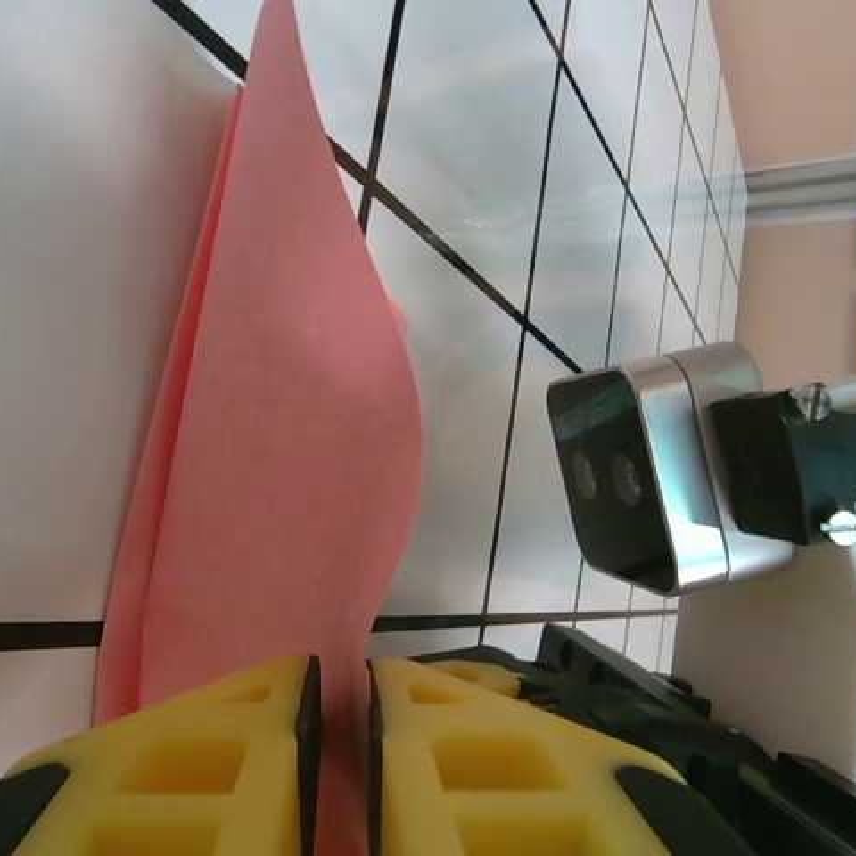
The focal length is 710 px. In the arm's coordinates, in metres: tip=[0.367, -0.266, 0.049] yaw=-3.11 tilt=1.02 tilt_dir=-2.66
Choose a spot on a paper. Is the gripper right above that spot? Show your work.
Paper: at (273, 503)
Going straight down, the gripper lands at: (183, 641)
Error right in the image ~ 0.010 m
Error up in the image ~ 0.022 m
Image right, in the arm's axes = (cos(yaw), sin(yaw)) = (cos(-3.11), sin(-3.11)) = (-1.000, -0.032)
Image up, in the arm's axes = (-sin(yaw), cos(yaw)) = (0.032, -1.000)
Move = error right * image right + error up * image up = 0.010 * (-1.000, -0.032) + 0.022 * (0.032, -1.000) = (-0.009, -0.022) m
New position = tip + move = (0.367, -0.266) + (-0.009, -0.022) = (0.358, -0.288) m
Distance to move = sqrt((-0.009)**2 + (-0.022)**2) = 0.024 m
Lined up (within 0.02 m)? 0.024 >= 0.02, so no
